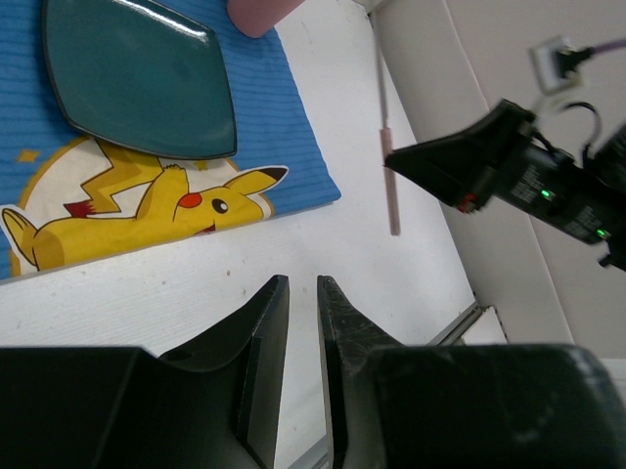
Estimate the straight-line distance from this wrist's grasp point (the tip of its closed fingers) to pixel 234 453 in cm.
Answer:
8.3

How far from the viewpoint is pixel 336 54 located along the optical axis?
704 mm

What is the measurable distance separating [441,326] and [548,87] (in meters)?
0.468

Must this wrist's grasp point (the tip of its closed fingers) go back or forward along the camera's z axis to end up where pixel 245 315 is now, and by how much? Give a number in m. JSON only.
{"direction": "back", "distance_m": 0.049}

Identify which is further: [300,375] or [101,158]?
[300,375]

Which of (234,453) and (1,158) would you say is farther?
(1,158)

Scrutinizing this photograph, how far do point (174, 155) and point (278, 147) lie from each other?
164 mm

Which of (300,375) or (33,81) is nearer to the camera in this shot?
(33,81)

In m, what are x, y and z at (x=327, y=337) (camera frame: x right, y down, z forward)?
(0.003, 0.022, 0.086)

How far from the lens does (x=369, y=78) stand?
77.1 centimetres

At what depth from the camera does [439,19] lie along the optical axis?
81.9 centimetres

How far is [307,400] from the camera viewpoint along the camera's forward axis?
1.394 feet

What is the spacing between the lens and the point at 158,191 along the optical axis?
0.365 meters

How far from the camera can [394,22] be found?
2.901 ft

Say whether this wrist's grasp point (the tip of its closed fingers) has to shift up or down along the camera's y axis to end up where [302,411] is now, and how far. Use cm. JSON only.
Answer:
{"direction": "down", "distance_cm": 17.2}

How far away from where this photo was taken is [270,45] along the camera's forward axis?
55.5 centimetres

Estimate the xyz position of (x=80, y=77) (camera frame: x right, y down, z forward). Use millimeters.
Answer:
(-206, -142, 332)

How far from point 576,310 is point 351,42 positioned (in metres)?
0.699

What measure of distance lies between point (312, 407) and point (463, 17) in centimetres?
80.8

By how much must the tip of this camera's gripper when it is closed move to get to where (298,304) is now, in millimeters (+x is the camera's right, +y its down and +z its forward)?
(-14, 61, 309)

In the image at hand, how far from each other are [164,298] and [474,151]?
310 mm

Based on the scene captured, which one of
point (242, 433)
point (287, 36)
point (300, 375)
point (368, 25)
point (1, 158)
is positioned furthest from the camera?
point (368, 25)

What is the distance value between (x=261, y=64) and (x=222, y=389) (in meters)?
0.550

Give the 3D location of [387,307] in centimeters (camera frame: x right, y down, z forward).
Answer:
(11.0, 10.3, 58.5)

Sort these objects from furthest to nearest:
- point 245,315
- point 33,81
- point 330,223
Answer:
point 330,223
point 33,81
point 245,315

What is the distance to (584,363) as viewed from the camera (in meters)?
0.033

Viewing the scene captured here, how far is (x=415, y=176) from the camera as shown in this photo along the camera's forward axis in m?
0.377
